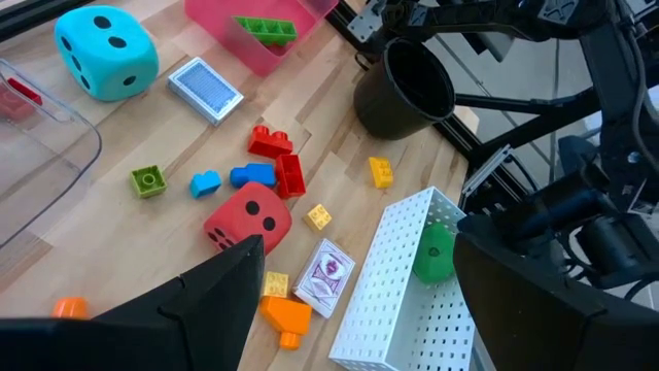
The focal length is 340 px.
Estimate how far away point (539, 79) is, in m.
3.621
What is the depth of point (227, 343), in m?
0.077
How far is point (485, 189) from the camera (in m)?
0.877
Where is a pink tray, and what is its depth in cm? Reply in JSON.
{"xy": [207, 17], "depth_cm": 52.5}
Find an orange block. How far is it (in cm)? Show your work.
Location: (286, 313)
Opposite edges: (265, 319), (308, 329)
Apparent size = √((308 − 265)² + (329 − 319)²) = 44 px
Actual size ≈ 5.8 cm
Distance = focal length × actual size / apparent size = 340 × 5.8 / 44 = 44.8 cm
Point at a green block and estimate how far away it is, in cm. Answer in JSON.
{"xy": [149, 184], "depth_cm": 40.3}
